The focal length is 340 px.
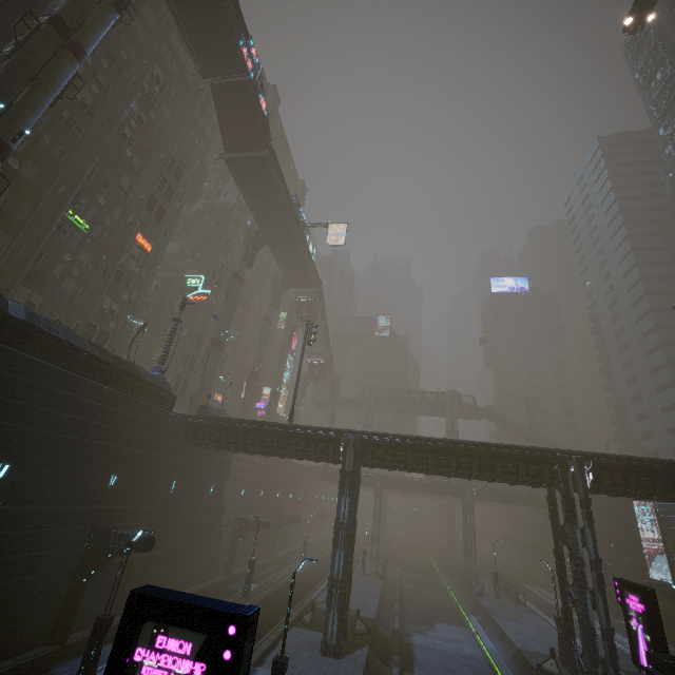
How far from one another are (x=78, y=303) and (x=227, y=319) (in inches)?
552

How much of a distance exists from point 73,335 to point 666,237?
82.6 m

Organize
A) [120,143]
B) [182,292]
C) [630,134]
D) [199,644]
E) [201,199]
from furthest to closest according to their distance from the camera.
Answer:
[630,134], [201,199], [182,292], [120,143], [199,644]

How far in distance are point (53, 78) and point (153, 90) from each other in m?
18.0

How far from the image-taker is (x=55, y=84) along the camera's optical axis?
1956 cm

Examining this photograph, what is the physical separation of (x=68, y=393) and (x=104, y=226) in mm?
21088

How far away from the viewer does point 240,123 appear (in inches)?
1304

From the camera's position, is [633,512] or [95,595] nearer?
[95,595]

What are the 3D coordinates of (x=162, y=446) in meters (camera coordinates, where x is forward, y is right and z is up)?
(23.23, -12.02, -7.51)

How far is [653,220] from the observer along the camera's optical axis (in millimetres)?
60188

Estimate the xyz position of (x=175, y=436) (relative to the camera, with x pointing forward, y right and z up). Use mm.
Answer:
(24500, -11752, -7159)

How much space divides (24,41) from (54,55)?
182 cm

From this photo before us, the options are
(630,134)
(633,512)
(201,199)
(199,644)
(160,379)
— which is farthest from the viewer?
(630,134)

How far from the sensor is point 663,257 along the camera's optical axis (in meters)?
56.3

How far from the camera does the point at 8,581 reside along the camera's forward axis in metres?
14.4

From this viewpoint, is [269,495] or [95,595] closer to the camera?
[95,595]

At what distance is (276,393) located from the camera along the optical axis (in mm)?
55281

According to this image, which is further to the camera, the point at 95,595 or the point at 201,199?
the point at 201,199

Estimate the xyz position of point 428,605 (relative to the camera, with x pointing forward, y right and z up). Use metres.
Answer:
(35.25, 9.53, -28.03)

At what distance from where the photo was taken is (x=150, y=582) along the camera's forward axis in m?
22.8

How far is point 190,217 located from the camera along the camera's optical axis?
51.1 meters

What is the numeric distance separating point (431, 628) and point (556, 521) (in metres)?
16.2

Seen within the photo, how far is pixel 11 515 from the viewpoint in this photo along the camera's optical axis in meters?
14.3
